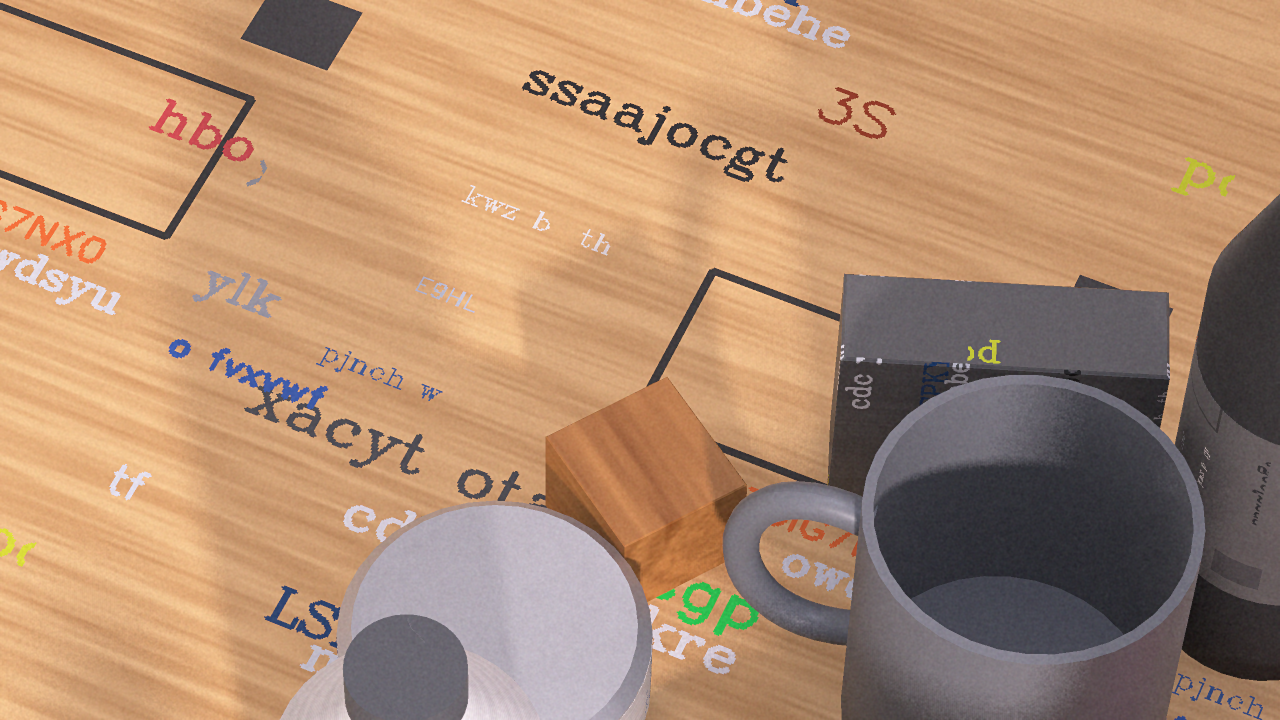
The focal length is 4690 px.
### How far is the block @ (646, 485) from where the picture was taken?
A) 128 cm
B) 278 cm
A) 128 cm

### does the camera sit more than 100 cm from the mug @ (1000, 559)
A) Yes
B) No
A) Yes

### does pixel (566, 578) exceed 70 cm in distance from the camera
A) No
B) Yes
B) Yes

### Find the distance between pixel (790, 410) and the camera.
A) 262 cm
B) 513 cm
C) 134 cm
C) 134 cm

### Camera-to-pixel (874, 510) range?
A) 67 cm
B) 122 cm
B) 122 cm

### If I'm looking through this camera, how far away is pixel (873, 507)?
A) 120 cm
B) 84 cm
A) 120 cm

### Please report the distance between the lens and pixel (1139, 335).
A) 76 cm
B) 127 cm
B) 127 cm

### Let me check the distance from the mug @ (1000, 559) to pixel (566, 578).
A) 7 cm
B) 21 cm
C) 12 cm
C) 12 cm

